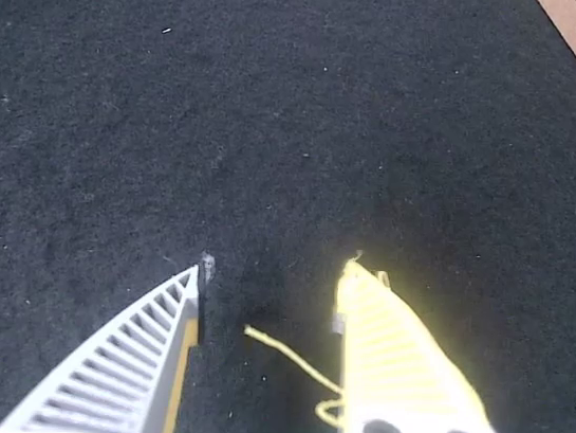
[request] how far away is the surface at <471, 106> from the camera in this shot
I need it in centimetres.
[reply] approximately 19.5 centimeters
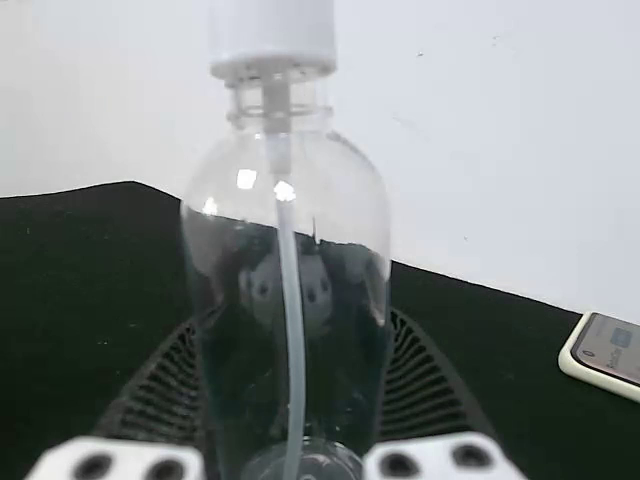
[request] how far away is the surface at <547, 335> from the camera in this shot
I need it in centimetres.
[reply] approximately 25.2 centimeters
